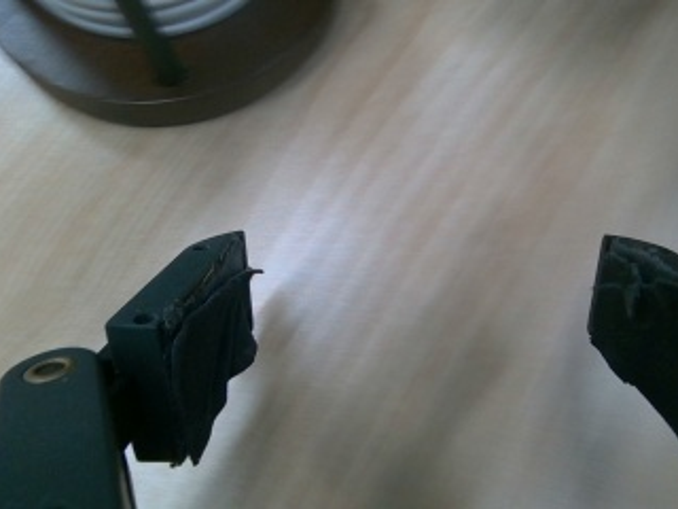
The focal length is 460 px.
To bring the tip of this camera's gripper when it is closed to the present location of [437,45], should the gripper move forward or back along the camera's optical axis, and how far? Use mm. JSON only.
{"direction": "forward", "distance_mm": 28}

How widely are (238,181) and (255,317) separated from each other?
0.037 meters

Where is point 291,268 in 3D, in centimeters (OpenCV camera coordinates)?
(-1.2, 0.3, 11.8)

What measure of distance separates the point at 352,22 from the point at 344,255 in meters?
0.075

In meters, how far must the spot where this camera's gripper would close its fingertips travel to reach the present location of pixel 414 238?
0.015

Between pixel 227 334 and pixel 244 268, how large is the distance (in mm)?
17

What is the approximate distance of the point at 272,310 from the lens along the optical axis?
4.53 inches

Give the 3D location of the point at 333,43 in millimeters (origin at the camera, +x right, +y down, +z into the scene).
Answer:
(-1, -64, 138)

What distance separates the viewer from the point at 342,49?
0.138 metres

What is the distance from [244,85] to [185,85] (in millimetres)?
15

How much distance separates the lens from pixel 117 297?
4.54 inches

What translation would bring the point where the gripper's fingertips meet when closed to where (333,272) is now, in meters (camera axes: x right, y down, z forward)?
(-0.020, -0.002, 0.007)

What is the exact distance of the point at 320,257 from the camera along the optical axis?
0.391ft

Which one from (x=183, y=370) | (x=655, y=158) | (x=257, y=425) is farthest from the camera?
(x=655, y=158)

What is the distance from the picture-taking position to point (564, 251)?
121mm

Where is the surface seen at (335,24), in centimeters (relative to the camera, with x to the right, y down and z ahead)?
(-0.1, -7.1, 14.0)

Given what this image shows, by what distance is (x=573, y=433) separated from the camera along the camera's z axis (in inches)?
4.23

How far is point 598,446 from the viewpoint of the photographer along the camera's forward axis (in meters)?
0.107

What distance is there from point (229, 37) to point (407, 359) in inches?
3.80

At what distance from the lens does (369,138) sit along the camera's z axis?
12.9cm

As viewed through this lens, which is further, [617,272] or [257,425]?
[257,425]

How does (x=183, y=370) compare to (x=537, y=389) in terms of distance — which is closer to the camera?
(x=183, y=370)

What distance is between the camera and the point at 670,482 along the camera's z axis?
10.5cm

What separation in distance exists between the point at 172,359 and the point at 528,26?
0.144 metres

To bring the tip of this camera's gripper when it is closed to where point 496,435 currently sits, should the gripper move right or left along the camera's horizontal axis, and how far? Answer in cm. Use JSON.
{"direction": "right", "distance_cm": 1.9}

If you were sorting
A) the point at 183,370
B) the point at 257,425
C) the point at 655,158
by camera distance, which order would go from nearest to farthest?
the point at 183,370, the point at 257,425, the point at 655,158
